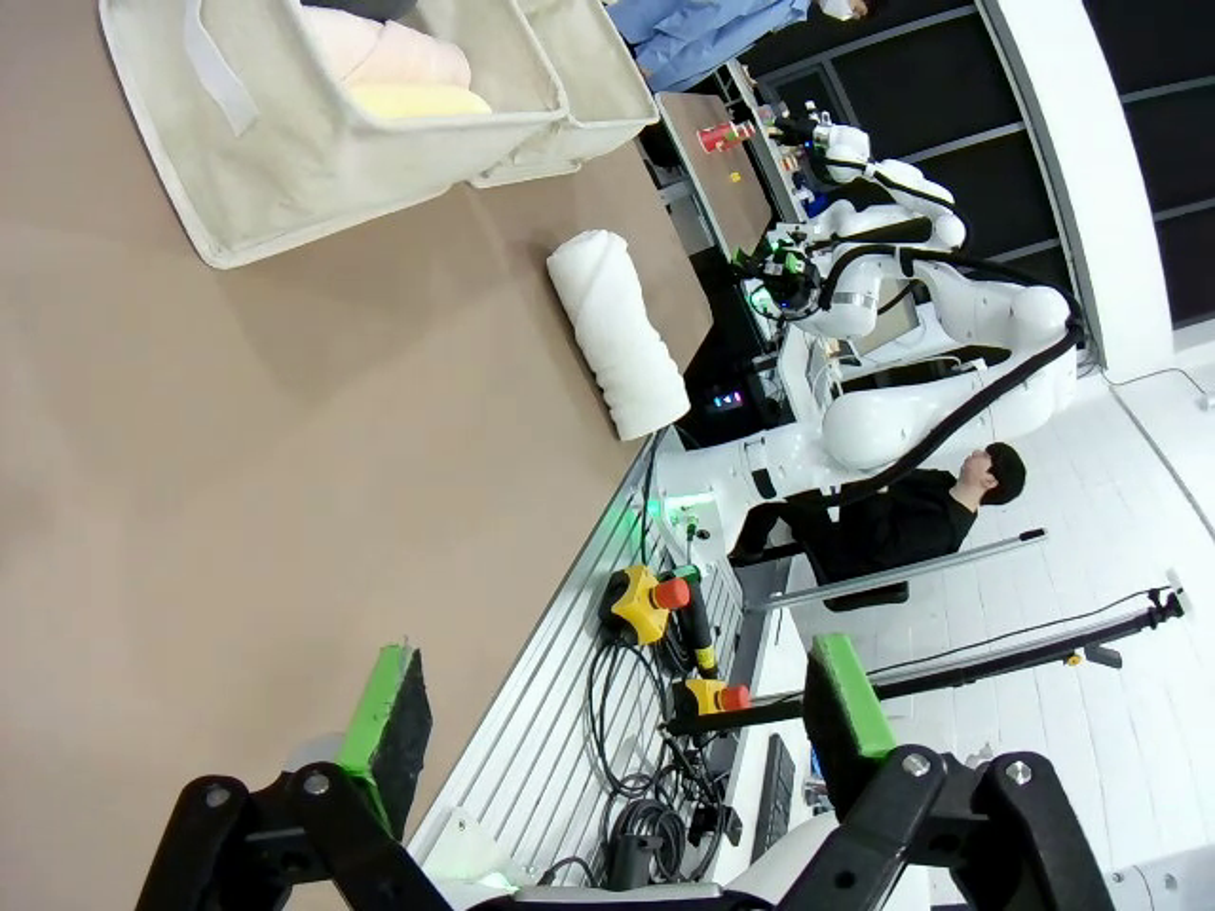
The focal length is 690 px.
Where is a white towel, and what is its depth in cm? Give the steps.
Position in the image: (619, 333)
Opposite edges: (578, 236), (658, 429)
Size in pixels = sqrt((658 - 578)^2 + (429 - 236)^2) = 209 px
Actual size: about 20.7 cm
Distance = focal length * actual size / size in pixels = 690 * 20.7 / 209 = 68.3 cm
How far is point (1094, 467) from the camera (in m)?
3.274
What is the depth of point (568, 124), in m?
0.536
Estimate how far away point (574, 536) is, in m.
0.593
